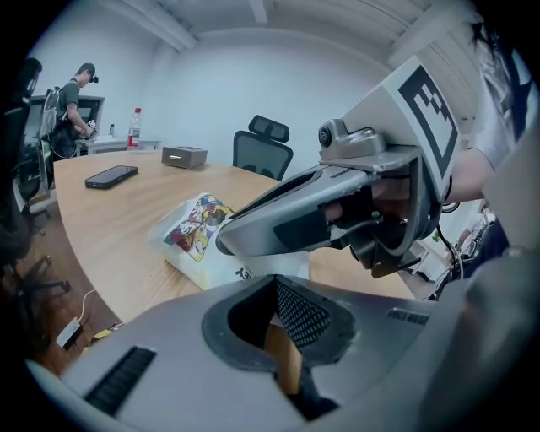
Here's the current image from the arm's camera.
The distance from the camera to pixel column 198, row 234 is eleven centimetres.
The pack at column 195, row 229 has a depth from the camera of eleven centimetres.
From the camera's viewpoint, the farther of pixel column 309, row 194 and pixel column 153, row 211 is pixel column 153, row 211.
The distance from the camera to pixel column 255, row 213 is ten centimetres.
In this image, the depth of pixel column 330, row 184 is roughly eight centimetres.
Pixel column 164, row 291 is at a depth of eight centimetres.
The distance from the camera to pixel column 276, row 221 is nine centimetres.
